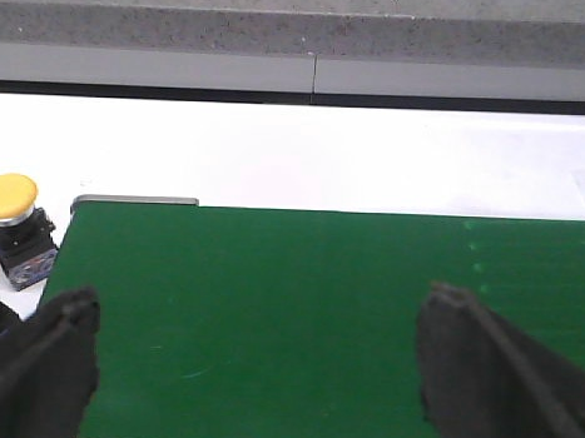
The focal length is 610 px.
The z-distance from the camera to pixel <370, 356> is 313 mm.
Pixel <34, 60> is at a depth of 541 mm.
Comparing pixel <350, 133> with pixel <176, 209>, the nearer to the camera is pixel <176, 209>.
